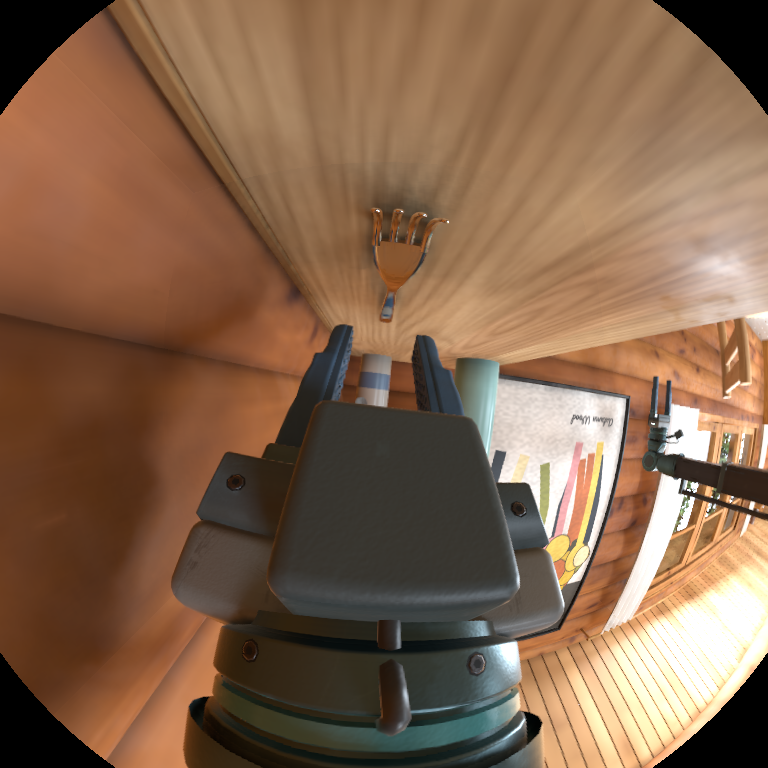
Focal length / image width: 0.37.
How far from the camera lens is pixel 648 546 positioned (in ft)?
2.150

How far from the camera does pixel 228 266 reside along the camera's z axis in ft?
0.345

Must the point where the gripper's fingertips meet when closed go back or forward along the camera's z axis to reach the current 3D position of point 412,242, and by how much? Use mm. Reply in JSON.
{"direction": "back", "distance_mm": 54}

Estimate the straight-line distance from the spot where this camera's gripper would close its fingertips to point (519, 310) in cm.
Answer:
10.1

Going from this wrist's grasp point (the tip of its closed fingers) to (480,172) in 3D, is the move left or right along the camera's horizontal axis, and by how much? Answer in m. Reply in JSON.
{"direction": "right", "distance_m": 0.029}

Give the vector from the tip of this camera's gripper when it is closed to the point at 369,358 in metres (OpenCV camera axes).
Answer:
(-0.027, -0.023, 0.364)

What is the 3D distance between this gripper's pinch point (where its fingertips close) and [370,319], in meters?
0.111

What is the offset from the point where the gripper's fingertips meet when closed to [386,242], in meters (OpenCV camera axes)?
(0.002, -0.038, -0.053)

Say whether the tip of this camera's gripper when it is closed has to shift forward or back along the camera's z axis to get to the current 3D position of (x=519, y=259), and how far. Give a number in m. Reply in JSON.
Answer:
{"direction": "back", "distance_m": 0.055}

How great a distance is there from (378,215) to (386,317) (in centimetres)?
15.8

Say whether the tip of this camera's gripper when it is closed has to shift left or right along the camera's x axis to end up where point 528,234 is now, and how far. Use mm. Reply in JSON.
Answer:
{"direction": "right", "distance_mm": 58}

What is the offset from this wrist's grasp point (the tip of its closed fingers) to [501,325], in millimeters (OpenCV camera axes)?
(101, -25, 58)

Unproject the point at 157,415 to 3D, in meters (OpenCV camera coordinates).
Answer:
(-0.081, 0.011, 0.078)

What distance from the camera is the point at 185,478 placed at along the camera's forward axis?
0.285ft

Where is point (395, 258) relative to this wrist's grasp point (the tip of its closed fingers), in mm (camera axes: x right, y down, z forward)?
(6, -34, -44)

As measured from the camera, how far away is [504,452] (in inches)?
28.37

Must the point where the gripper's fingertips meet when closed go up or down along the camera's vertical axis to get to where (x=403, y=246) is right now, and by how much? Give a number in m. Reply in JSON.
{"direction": "up", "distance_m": 0.036}

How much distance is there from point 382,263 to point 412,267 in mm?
14

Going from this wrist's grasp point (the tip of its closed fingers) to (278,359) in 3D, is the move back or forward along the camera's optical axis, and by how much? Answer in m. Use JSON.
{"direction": "forward", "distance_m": 0.058}

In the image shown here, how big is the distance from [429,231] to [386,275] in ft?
0.126
